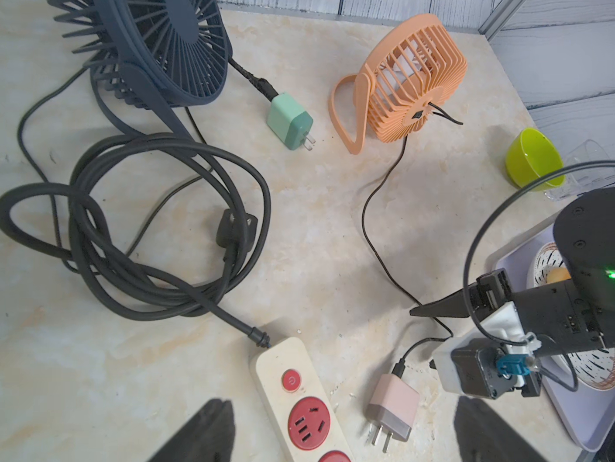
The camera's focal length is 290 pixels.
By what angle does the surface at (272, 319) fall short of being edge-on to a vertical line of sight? 90°.
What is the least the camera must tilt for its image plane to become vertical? 61°.
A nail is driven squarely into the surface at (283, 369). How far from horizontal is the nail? 83°.
